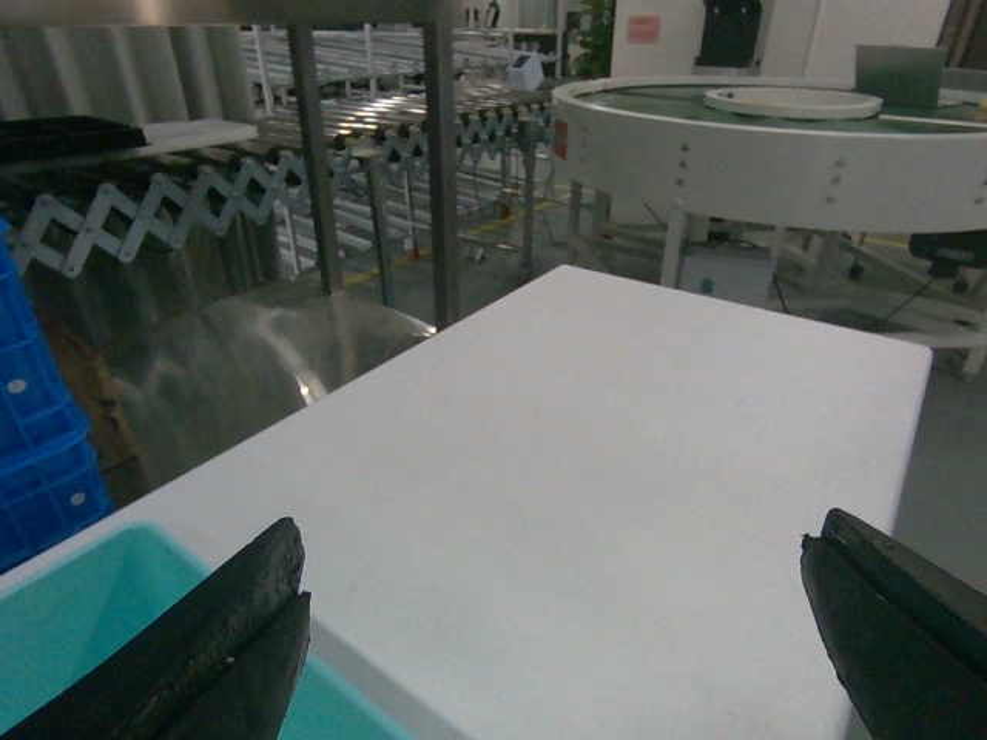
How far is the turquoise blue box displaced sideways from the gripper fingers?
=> 0.222 m left.
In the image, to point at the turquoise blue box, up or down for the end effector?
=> Down.
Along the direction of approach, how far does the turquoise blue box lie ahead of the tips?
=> About 0.137 m.
